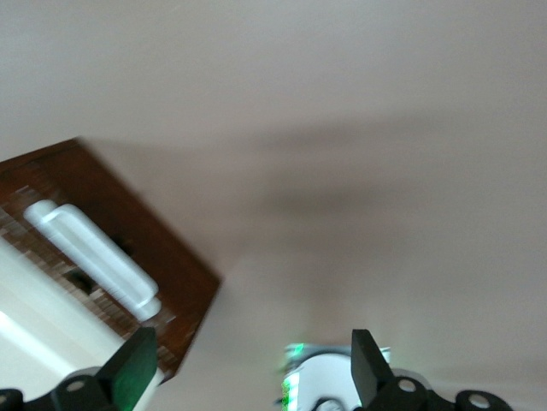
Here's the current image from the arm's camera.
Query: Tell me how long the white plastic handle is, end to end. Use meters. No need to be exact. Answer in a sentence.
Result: Measured along its longest side, the white plastic handle is about 0.21 meters.
